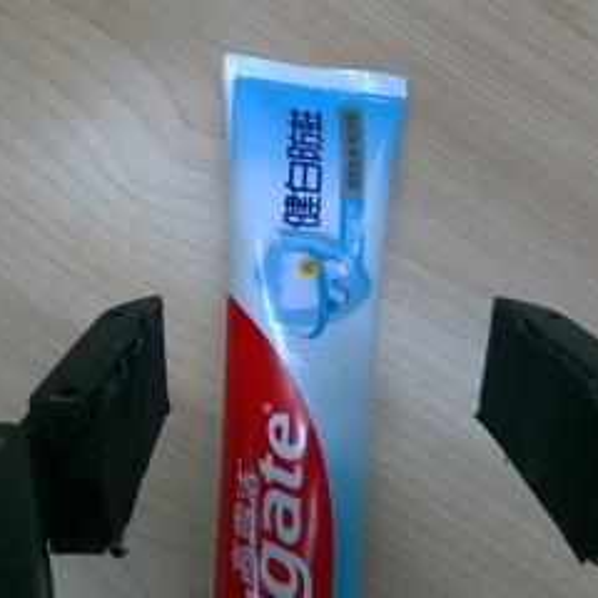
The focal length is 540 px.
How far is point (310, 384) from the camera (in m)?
0.137
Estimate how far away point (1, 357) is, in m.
0.163
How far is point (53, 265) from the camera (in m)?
0.167
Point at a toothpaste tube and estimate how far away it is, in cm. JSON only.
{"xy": [312, 118], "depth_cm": 16.4}
